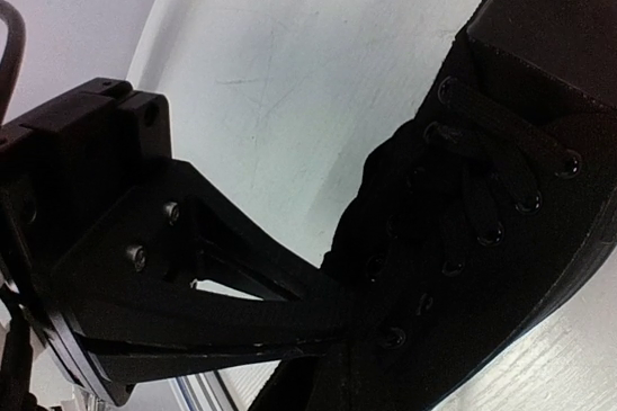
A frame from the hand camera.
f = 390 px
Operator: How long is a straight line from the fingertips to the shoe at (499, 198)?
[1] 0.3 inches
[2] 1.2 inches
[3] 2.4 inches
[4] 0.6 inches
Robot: 3
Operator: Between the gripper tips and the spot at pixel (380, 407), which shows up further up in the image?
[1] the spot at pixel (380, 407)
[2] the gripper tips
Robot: 2
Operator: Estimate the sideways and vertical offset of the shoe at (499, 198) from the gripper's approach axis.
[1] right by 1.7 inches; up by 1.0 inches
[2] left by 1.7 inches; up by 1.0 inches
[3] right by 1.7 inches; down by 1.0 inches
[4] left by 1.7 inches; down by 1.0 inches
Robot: 1
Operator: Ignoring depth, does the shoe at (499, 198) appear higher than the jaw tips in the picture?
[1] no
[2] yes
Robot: 2
